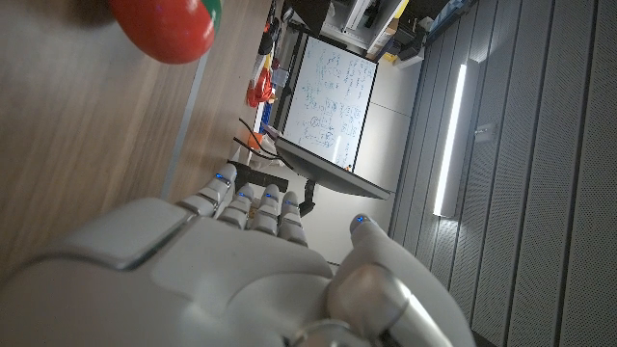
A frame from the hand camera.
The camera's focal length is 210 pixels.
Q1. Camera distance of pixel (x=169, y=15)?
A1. About 0.4 ft.

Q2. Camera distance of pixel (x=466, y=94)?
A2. About 5.6 ft.

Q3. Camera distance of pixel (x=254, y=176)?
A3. About 1.8 ft.

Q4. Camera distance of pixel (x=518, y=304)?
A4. About 3.8 ft.

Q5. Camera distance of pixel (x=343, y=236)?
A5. About 7.6 ft.

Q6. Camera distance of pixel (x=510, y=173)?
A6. About 4.4 ft.

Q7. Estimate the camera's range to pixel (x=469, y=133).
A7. About 5.5 ft.

